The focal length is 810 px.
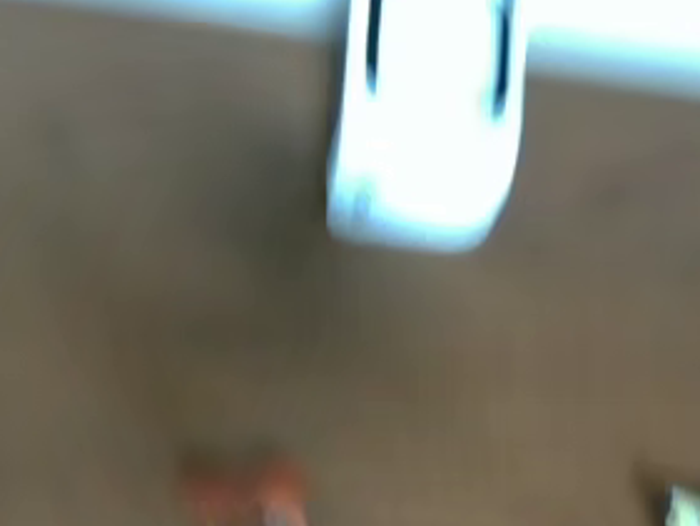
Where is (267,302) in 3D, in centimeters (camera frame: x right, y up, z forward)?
(-3.7, -1.9, 37.2)

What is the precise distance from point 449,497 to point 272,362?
0.323ft

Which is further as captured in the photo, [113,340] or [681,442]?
[681,442]

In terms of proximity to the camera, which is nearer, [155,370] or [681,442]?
[155,370]

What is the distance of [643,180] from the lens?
0.461 m

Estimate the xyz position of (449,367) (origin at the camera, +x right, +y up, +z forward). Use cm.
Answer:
(4.7, -5.0, 38.0)

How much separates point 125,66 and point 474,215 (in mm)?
188

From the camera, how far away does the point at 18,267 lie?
1.154ft

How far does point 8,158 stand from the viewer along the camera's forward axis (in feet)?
1.226

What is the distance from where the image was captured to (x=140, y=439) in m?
0.332

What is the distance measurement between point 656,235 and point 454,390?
0.159 metres

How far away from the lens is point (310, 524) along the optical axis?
1.093ft

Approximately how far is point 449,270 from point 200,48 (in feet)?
0.564

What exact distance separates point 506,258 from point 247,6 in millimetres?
195

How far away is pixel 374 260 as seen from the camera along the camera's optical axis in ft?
1.300

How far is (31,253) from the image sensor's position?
0.356 meters

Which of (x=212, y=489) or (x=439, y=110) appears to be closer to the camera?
(x=212, y=489)

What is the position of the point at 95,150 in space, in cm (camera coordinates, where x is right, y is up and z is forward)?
(-11.9, 5.2, 38.6)

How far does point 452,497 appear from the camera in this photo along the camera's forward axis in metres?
0.352

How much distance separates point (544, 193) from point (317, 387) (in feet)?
0.565

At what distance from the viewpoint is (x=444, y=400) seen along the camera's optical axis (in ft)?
1.220

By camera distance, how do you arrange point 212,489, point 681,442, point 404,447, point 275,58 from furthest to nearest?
point 275,58
point 681,442
point 404,447
point 212,489

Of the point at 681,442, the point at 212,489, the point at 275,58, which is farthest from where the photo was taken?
the point at 275,58
